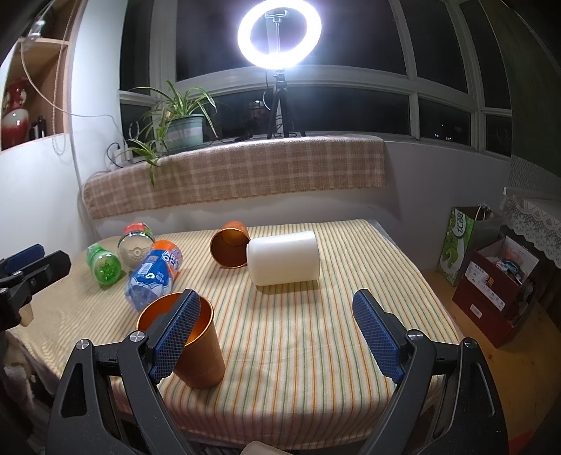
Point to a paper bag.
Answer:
(462, 245)

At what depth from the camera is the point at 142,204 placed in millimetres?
523

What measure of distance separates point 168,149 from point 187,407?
2.101ft

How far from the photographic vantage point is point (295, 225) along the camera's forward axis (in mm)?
491

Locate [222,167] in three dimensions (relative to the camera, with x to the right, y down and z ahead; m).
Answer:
(-0.127, -0.155, 0.484)

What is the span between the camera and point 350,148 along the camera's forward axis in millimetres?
463

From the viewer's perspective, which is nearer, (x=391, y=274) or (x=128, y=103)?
(x=391, y=274)

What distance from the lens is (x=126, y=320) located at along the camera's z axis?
24.2cm

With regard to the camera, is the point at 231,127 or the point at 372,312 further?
the point at 231,127

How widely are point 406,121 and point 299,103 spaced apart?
714mm

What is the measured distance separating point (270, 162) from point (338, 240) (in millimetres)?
234

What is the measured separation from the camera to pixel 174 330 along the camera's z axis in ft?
0.261

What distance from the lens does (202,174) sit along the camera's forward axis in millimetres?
491

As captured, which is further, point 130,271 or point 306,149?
point 306,149

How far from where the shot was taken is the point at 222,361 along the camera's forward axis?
0.180 meters

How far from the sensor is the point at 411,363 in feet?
0.176

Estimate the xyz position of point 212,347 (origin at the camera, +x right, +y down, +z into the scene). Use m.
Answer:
(-0.052, 0.093, 0.153)

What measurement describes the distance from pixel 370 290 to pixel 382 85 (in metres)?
1.296
